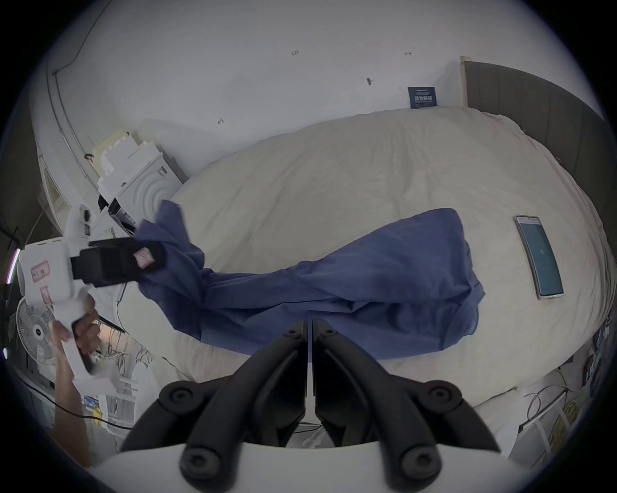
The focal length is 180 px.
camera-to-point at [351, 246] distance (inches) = 9.5
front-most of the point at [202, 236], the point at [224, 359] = point at [224, 359]
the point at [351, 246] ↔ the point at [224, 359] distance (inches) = 10.4
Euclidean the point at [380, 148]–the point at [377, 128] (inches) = 7.9
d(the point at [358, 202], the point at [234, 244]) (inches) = 11.1
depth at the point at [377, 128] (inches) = 21.9
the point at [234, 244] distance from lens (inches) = 15.4
